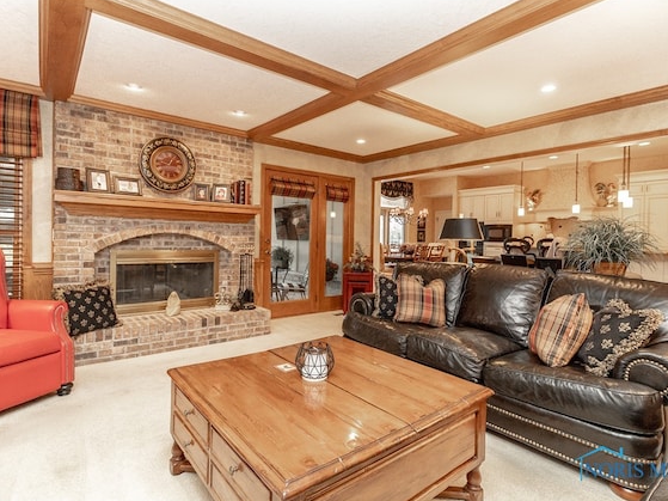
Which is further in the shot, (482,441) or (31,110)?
(31,110)

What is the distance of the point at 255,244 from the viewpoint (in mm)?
5162

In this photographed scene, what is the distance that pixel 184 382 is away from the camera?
5.82ft

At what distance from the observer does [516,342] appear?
2.79 metres

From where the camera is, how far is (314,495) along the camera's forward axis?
45.4 inches

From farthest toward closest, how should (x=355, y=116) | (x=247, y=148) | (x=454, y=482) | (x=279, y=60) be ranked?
(x=247, y=148) > (x=355, y=116) > (x=279, y=60) > (x=454, y=482)

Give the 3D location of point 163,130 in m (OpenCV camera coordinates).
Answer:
(-1.98, -1.38, 4.29)

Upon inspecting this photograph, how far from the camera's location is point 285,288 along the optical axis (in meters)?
5.69

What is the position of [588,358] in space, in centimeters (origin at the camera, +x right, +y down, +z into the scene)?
(146, 62, 221)

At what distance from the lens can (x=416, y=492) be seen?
148 centimetres

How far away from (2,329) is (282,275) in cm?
336

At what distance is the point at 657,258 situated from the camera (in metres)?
4.64

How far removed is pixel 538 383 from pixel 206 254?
3.85m

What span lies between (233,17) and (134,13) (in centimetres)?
57

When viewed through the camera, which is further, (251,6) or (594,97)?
(594,97)

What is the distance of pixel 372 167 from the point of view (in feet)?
20.9

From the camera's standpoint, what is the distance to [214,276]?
4819 mm

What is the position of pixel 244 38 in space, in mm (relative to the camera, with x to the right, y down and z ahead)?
(-607, -1425, 2516)

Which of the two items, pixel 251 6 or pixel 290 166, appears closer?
pixel 251 6

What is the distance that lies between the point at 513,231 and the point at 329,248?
444cm

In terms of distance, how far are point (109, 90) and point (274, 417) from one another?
11.5 ft

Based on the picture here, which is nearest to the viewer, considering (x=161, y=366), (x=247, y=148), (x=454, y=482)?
(x=454, y=482)

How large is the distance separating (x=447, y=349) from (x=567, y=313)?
2.48 ft
